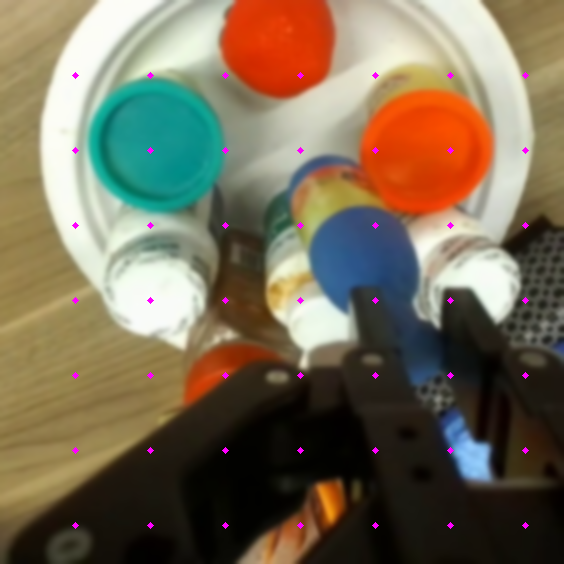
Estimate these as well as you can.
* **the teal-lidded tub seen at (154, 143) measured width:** 5.0 cm
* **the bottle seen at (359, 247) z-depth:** 19.3 cm
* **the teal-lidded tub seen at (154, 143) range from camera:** 25.3 cm
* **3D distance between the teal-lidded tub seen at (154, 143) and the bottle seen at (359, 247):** 10.1 cm
